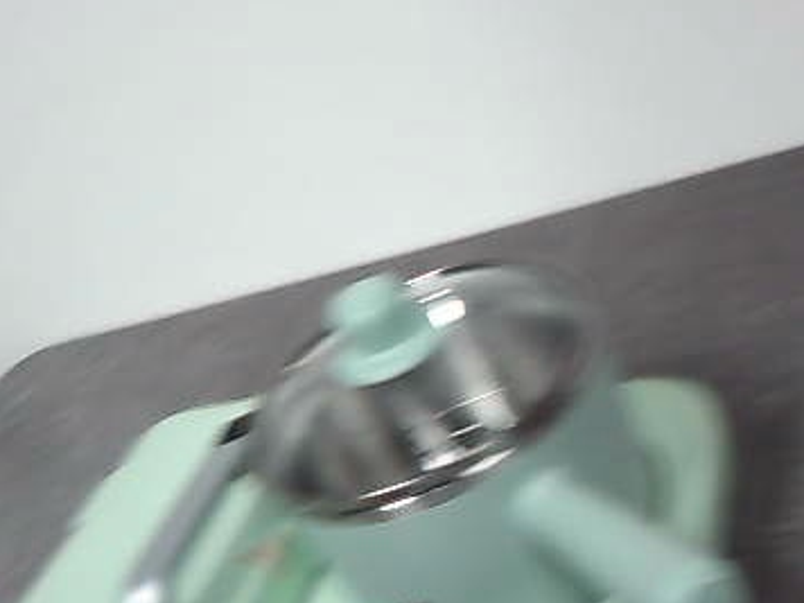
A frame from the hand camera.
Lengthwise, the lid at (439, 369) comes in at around 15cm.
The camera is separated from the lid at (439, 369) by 42cm.
